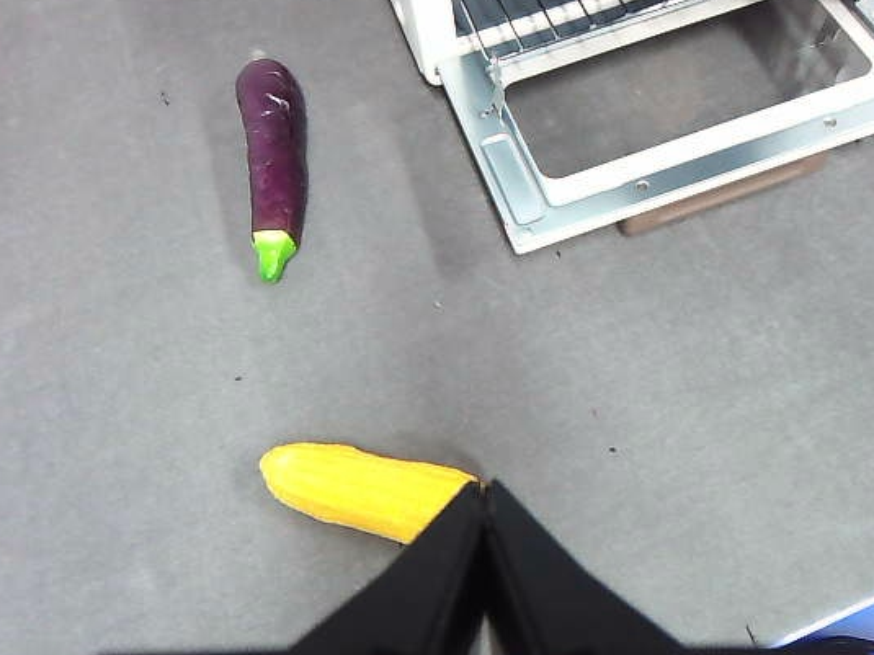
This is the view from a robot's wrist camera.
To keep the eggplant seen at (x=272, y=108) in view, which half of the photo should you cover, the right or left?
right
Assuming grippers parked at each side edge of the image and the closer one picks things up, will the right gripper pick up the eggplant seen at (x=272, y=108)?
no
